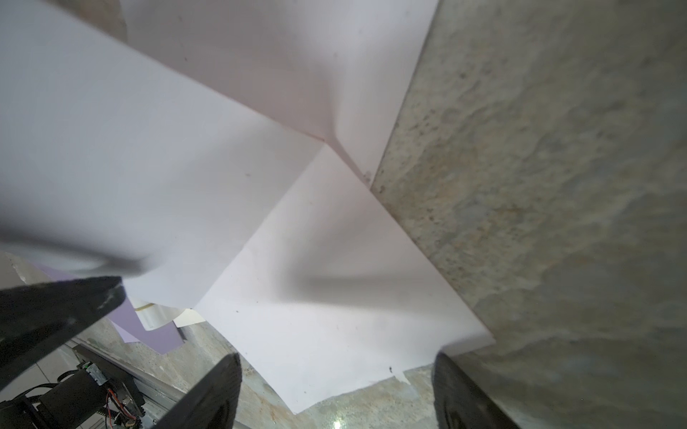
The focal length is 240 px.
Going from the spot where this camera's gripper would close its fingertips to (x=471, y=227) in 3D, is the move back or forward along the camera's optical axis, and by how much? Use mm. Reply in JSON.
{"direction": "back", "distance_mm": 22}

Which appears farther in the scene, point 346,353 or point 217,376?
point 346,353

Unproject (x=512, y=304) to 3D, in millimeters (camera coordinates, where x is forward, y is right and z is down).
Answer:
(75, 56, 21)

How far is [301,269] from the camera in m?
0.106

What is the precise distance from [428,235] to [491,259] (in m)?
0.019

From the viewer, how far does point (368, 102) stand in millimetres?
69

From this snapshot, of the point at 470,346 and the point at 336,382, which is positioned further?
the point at 336,382

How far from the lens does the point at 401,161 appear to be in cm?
7.3

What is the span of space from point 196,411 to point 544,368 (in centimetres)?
10.6

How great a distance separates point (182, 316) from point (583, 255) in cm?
21.9

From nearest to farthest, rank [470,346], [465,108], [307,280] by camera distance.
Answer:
[465,108], [470,346], [307,280]

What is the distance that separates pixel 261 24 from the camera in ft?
0.239

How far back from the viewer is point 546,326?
0.072m

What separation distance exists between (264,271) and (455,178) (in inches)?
3.40

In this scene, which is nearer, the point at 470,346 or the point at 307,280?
the point at 470,346

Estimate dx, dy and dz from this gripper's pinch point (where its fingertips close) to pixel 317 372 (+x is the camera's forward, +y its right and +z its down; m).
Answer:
(0.036, -0.006, 0.021)

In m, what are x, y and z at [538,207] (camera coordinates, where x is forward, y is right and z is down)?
(0.063, 0.054, -0.006)

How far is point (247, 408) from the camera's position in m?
0.193

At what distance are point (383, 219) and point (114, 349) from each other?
0.420m

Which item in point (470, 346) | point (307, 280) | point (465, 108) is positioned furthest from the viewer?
point (307, 280)

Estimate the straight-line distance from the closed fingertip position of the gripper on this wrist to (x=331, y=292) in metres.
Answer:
0.028

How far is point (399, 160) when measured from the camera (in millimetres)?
73

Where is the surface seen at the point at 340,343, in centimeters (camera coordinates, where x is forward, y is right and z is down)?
(11.5, 0.4, 5.0)

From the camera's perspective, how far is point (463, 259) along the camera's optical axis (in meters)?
0.076

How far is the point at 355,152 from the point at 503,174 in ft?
0.135

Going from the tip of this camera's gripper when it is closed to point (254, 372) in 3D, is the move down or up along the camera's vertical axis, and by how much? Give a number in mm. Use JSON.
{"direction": "down", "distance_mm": 41}

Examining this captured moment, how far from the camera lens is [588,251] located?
62 millimetres
